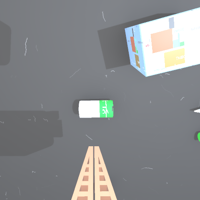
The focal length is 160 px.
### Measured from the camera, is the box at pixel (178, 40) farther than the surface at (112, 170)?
nope

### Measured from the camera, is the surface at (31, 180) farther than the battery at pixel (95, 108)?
yep

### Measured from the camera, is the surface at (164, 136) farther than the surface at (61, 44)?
yep

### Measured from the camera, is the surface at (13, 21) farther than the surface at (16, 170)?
nope

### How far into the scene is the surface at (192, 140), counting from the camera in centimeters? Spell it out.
twenty-eight centimetres

